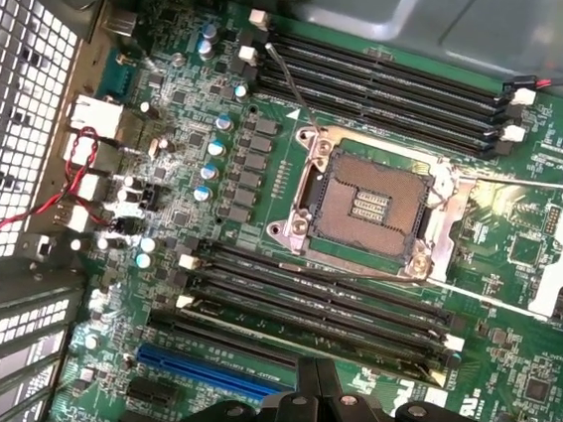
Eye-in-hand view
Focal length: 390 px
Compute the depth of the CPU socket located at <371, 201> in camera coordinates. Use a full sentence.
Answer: The CPU socket located at <371, 201> lies at roughly 222 mm from the camera.
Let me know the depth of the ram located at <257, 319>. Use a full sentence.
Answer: From the lens, the ram located at <257, 319> is about 217 mm away.
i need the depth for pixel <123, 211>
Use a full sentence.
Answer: Looking through the camera, pixel <123, 211> is about 227 mm away.
